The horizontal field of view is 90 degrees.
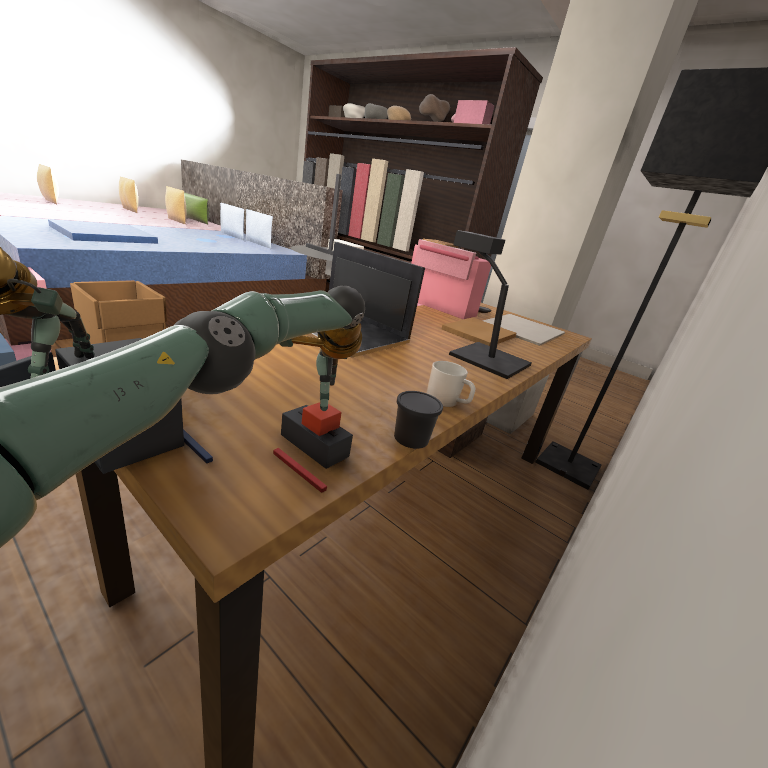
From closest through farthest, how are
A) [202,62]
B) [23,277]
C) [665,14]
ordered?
[23,277] → [665,14] → [202,62]

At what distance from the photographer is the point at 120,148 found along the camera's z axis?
4.698m

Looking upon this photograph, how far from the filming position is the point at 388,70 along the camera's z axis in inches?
141.21

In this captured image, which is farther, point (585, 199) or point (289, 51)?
point (289, 51)

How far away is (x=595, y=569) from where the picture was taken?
22.1 centimetres

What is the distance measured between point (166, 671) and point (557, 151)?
2.617 metres

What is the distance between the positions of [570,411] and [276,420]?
2769 millimetres

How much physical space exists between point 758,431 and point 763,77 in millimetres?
2053

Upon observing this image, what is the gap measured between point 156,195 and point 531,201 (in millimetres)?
5208

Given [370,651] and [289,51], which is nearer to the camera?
[370,651]

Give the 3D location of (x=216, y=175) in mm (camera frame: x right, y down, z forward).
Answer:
(-2080, -2589, 4747)

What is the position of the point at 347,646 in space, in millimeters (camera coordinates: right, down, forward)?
(-109, 787, 1146)

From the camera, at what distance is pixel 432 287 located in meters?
1.884

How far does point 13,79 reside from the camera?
385.0 cm

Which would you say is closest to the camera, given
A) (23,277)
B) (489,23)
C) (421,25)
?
(23,277)

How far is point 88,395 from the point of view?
229mm

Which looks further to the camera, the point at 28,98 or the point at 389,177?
the point at 28,98

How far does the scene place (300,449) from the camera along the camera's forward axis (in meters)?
0.704

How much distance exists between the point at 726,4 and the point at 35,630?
212.73 inches

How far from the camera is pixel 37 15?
12.480ft

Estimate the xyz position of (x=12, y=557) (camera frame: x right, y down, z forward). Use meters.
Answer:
(-1.175, 0.549, 1.209)

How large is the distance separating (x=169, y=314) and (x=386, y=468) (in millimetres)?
2982

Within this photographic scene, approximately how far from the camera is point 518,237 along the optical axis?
2175 mm
